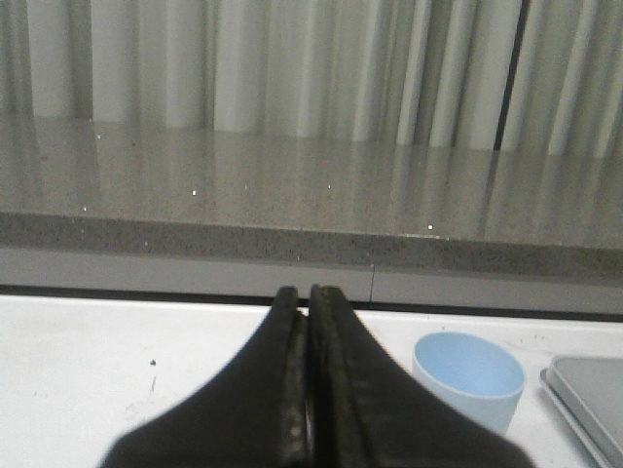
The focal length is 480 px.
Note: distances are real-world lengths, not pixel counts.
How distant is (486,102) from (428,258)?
68.8 centimetres

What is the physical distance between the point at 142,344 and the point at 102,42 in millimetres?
781

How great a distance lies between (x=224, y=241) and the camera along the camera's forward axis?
528 millimetres

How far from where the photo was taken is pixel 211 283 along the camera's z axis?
21.59 inches

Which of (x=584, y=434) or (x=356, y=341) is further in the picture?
(x=584, y=434)

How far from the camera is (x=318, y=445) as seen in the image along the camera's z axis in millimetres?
84

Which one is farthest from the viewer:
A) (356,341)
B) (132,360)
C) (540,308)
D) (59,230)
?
(540,308)

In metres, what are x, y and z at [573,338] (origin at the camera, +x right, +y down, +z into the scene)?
(0.291, 0.141, 0.536)

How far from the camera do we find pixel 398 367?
83 millimetres

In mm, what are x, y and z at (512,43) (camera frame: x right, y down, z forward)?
(426, -359, 1024)

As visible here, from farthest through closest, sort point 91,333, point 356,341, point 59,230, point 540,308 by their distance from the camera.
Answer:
point 540,308, point 59,230, point 91,333, point 356,341

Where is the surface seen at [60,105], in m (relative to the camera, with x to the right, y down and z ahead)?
(-0.567, -0.240, 1.085)

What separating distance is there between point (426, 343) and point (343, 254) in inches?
7.41

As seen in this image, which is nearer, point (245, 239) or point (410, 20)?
point (245, 239)

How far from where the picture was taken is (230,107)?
1.10 m

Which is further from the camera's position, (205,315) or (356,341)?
(205,315)

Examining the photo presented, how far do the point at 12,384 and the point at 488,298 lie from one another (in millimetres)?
493

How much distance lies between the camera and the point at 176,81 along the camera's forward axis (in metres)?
1.07

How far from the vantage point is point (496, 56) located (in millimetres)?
1043

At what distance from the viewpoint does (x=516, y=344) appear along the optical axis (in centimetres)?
51.7

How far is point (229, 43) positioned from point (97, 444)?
0.85m

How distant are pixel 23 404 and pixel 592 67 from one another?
1.17 m

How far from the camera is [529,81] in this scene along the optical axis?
107.3 cm
